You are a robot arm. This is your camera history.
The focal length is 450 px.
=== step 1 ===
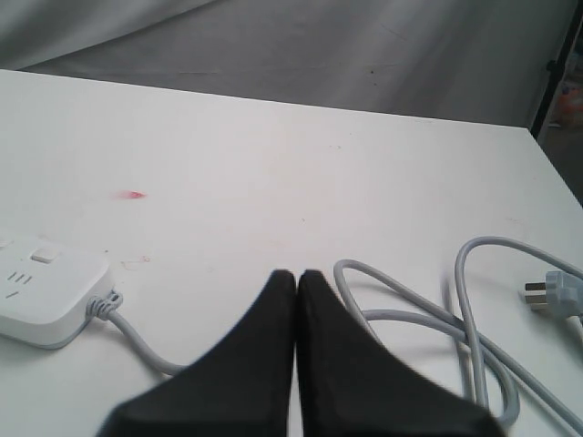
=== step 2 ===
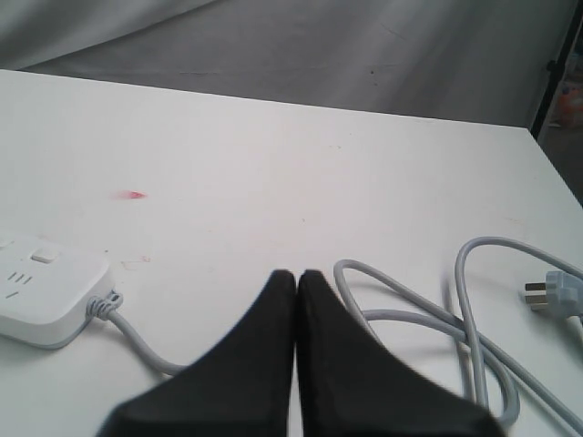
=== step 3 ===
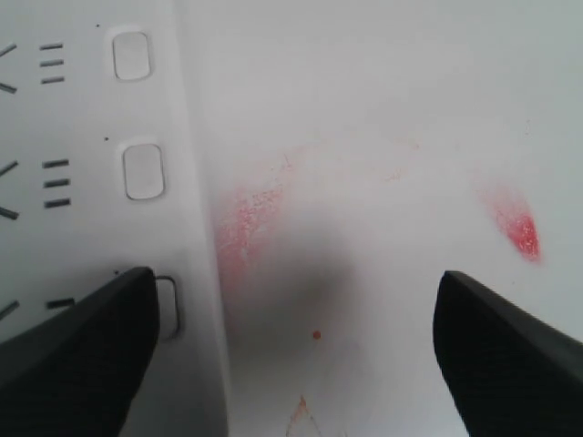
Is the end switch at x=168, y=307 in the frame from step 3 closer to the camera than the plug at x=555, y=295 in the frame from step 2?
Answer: Yes.
